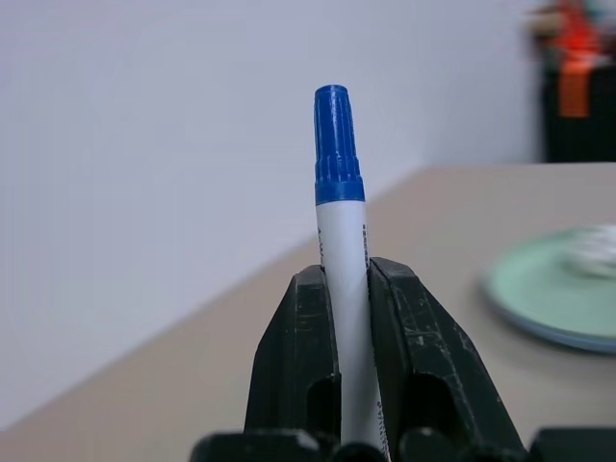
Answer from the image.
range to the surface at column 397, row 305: 2.9 inches.
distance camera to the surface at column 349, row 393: 3.5 inches.
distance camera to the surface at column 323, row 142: 3.9 inches.
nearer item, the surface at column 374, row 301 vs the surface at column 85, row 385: The surface at column 374, row 301.
